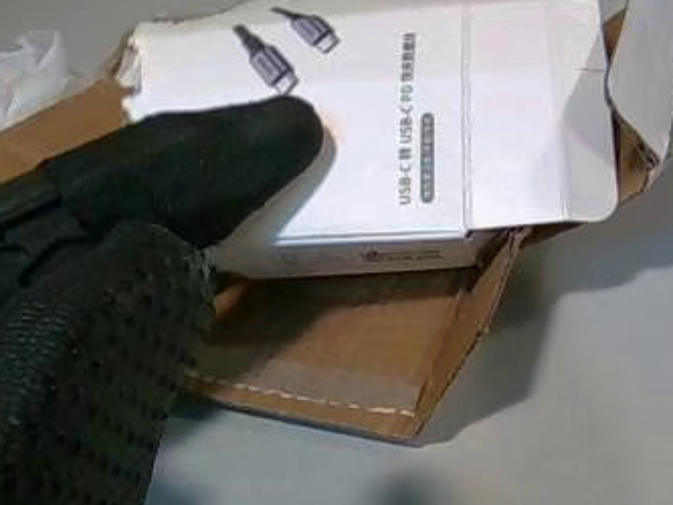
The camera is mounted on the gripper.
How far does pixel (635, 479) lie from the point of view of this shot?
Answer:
14.0 centimetres
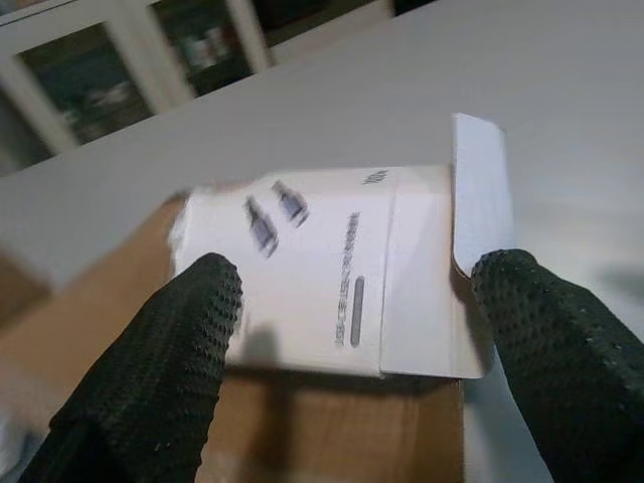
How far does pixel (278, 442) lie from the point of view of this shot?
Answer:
13.9 centimetres
